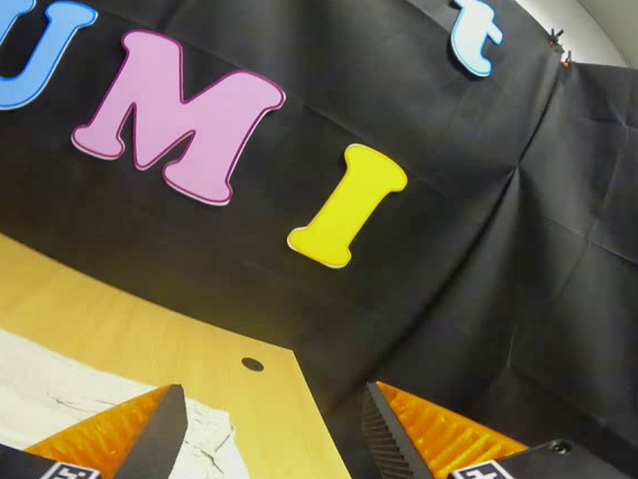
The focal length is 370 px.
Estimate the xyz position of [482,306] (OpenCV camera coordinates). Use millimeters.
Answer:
(458, 208, 906)

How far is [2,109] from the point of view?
0.467 meters

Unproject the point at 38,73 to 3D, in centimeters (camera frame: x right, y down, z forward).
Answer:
(-54.1, -38.1, 47.3)

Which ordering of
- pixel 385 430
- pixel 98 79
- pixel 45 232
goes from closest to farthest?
pixel 385 430, pixel 98 79, pixel 45 232

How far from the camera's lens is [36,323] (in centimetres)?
47.9

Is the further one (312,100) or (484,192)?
(484,192)

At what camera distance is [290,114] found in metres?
0.668

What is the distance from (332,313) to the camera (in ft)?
2.895

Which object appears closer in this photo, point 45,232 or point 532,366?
point 45,232

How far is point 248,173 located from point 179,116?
7.37 inches

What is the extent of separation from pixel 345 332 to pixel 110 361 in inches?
23.39

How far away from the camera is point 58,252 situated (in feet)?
2.129

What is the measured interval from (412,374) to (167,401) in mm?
936

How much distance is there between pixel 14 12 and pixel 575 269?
1.458 metres

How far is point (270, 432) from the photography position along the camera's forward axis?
0.535 m

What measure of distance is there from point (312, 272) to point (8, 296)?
66.4 centimetres

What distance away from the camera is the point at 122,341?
58.6 cm

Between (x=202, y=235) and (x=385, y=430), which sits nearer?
(x=385, y=430)

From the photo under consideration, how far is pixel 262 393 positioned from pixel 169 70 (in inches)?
29.08

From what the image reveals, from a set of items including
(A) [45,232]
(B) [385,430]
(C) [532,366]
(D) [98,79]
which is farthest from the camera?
(C) [532,366]

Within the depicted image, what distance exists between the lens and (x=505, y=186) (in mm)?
886

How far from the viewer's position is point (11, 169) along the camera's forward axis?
1.746 ft

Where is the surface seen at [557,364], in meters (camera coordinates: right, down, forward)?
(0.609, 0.345, 0.697)
